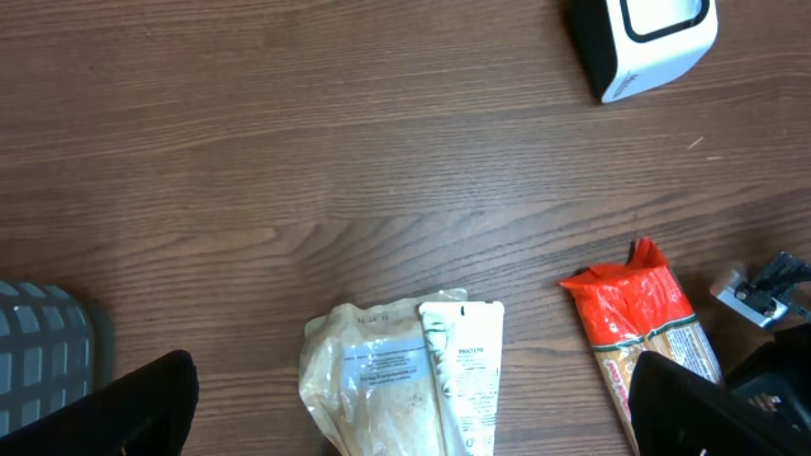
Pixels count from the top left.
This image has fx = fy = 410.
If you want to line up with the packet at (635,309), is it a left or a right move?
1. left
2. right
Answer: 2
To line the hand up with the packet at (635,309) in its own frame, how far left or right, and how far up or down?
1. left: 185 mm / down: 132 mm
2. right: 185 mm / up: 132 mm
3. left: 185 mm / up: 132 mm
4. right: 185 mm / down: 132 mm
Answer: 4
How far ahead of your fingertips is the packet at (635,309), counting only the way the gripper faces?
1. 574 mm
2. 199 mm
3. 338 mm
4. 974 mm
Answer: 2
